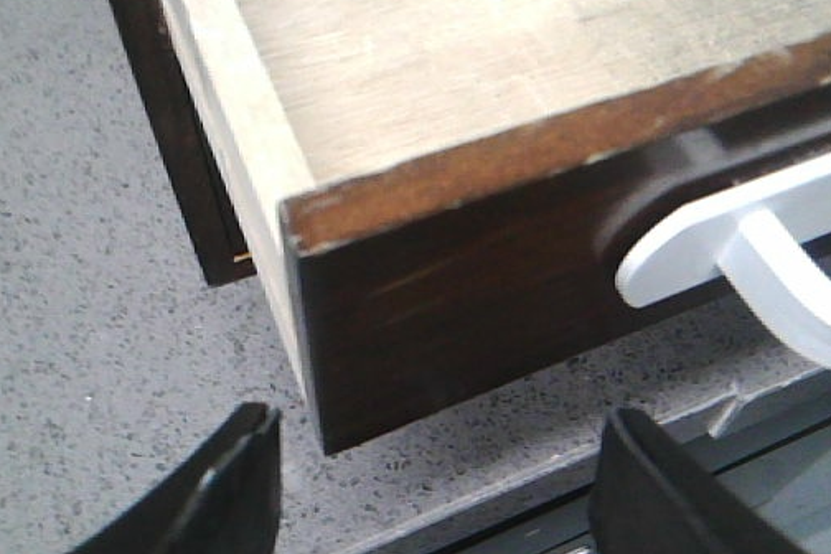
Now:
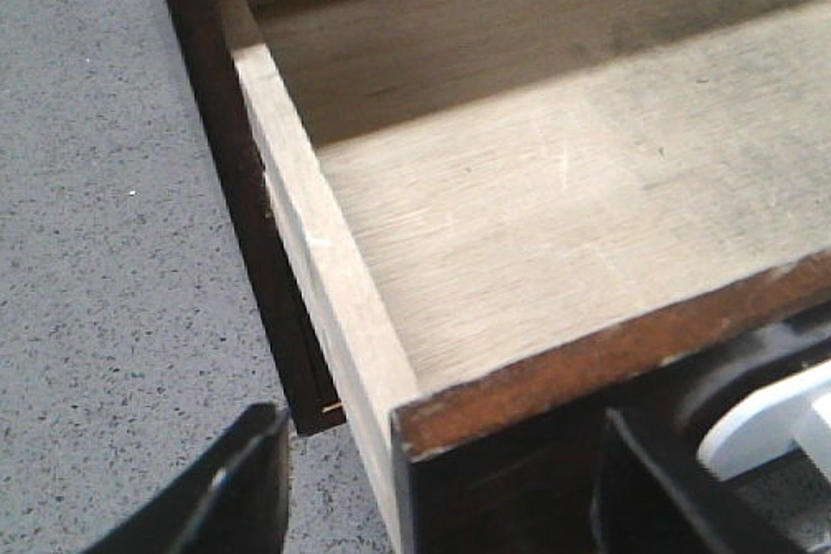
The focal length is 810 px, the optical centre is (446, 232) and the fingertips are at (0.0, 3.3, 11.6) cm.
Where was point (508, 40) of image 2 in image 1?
out of view
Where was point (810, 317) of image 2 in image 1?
[745, 131]
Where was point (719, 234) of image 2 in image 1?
[654, 71]
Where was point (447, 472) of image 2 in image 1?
[344, 275]
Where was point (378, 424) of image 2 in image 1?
[271, 230]
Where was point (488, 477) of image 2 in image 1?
[388, 282]
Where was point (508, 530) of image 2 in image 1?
[415, 350]
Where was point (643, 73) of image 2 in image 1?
out of view
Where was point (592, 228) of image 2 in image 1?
[523, 59]
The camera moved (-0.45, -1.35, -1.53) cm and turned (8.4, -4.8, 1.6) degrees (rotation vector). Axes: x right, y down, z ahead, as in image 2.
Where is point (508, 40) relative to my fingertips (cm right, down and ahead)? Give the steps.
Same point in image 1: out of view, so can't triangulate
Estimated depth ≈ 28.5 cm
Right of the camera = (x - centre x) × depth / focal length = (508 - 446) × 28.5 / 810 = 2.2 cm
Down from the camera = (y - centre y) × depth / focal length = (40 - 232) × 28.5 / 810 = -6.8 cm
Offset = (right, down, depth) - fingertips = (2.2, -6.8, 28.5) - (0.0, 3.3, 11.6) = (2.2, -10.1, 16.9) cm
Between the fingers? no
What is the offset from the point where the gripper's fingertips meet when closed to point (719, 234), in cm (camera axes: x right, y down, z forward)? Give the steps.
Same point in image 1: (654, 71)
Lens distortion: small
Corrected for the turn = (654, 71) rotated by (-8.4, 4.8, -1.6) degrees = (720, 183)
Disparity in y = 183 - 234 = -51 px
Pixels from centre = 183 - 232 = -49 px
Depth = (focal length × move down - pixels from centre × move ahead) / disparity = (810 × (-1.35) - (-49) × (-1.53)) / (-51) = (-1093.5 - 74.97) / (-51) = -1168.47 / (-51) = 22.9 cm
Right of the camera = (x - centre x) × depth / focal length = (719 - 446) × 22.9 / 810 = 7.7 cm
Down from the camera = (y - centre y) × depth / focal length = (234 - 232) × 22.9 / 810 = 0.1 cm
Offset = (right, down, depth) - fingertips = (7.7, 0.1, 22.9) - (0.0, 3.3, 11.6) = (7.7, -3.2, 11.3) cm
Between the fingers? no
